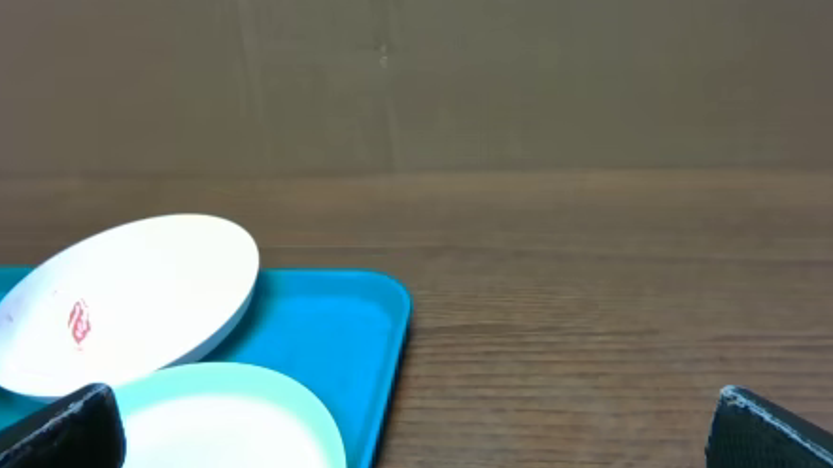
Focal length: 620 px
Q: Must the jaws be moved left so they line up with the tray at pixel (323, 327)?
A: Yep.
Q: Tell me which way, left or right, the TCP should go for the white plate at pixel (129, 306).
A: left
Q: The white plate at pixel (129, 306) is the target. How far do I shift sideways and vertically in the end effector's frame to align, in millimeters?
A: 209 to the left / 189 down
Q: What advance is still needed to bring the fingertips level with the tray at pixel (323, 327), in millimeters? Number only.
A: 270
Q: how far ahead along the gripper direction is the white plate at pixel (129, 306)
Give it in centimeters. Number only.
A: 29.8
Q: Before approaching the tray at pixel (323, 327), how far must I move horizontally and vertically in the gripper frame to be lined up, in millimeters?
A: 62 to the left / 185 down
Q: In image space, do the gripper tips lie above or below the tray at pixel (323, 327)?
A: Below.
